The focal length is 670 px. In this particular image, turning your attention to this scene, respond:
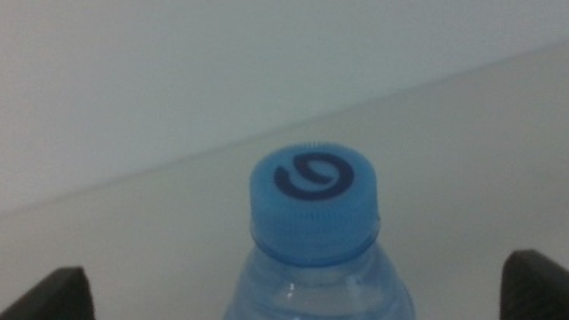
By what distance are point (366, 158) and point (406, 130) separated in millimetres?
61

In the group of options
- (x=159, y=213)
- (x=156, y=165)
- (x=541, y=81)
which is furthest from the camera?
(x=541, y=81)

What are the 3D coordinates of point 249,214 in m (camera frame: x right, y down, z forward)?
(-0.022, 0.035, 0.433)

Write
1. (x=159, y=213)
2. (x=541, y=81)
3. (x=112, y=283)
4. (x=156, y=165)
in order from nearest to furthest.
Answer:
(x=112, y=283) < (x=159, y=213) < (x=156, y=165) < (x=541, y=81)

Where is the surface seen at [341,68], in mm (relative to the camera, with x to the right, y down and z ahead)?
(44, -71, 516)

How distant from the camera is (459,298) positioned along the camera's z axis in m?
0.36

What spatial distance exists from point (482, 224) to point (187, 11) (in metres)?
0.23

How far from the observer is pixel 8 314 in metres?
0.10

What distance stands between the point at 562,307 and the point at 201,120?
15.76 inches

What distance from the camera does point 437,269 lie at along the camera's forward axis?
0.38 meters

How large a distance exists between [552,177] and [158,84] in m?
0.27

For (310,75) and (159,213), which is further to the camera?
(310,75)

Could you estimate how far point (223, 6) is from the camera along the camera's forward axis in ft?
1.46

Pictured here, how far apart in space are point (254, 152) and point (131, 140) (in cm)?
9.0

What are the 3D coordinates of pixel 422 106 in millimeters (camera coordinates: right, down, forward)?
(112, -43, 541)

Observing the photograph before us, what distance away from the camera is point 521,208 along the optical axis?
1.381 ft

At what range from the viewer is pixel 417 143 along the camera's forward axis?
1.619ft

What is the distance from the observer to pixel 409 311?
0.35 metres

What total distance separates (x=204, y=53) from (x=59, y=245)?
6.17 inches

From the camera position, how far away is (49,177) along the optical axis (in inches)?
17.73

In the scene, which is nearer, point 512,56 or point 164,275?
point 164,275

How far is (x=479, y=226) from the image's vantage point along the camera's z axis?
1.340ft

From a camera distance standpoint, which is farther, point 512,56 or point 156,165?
point 512,56
